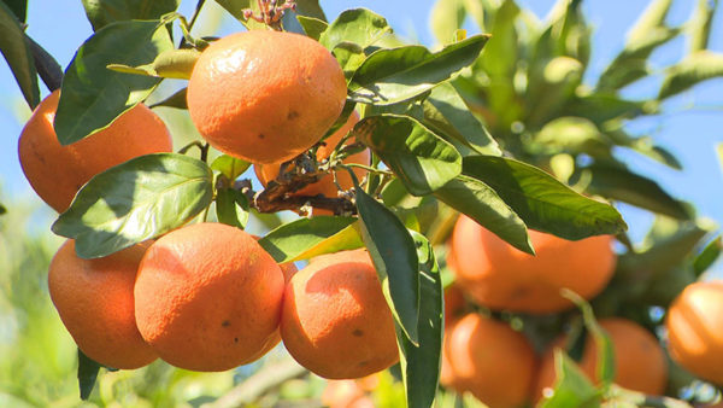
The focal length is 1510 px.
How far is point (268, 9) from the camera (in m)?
0.69
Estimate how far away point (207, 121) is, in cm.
64.9
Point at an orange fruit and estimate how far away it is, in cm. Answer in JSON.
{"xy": [265, 94], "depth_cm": 63.5}
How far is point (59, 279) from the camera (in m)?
0.70
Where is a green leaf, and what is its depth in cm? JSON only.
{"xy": [544, 199], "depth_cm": 68.5}
